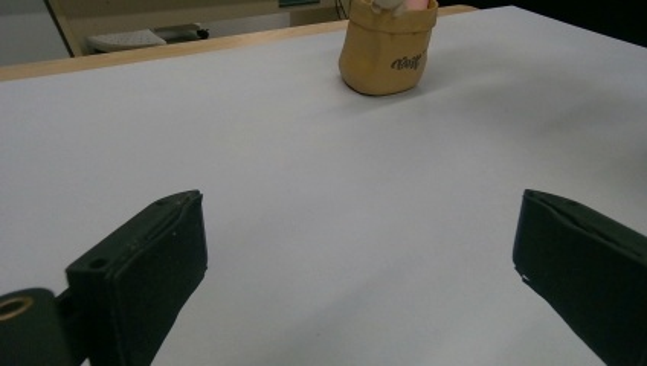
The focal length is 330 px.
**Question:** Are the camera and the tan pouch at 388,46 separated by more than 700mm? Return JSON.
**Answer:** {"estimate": false}

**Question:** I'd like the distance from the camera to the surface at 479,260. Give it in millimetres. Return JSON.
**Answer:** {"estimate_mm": 185}

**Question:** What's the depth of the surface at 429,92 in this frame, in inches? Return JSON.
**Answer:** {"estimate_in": 13.2}

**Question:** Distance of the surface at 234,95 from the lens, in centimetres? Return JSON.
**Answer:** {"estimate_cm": 30.5}

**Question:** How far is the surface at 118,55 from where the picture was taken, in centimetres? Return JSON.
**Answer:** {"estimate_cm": 40.1}

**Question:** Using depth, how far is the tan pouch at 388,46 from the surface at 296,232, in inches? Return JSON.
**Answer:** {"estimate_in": 7.4}

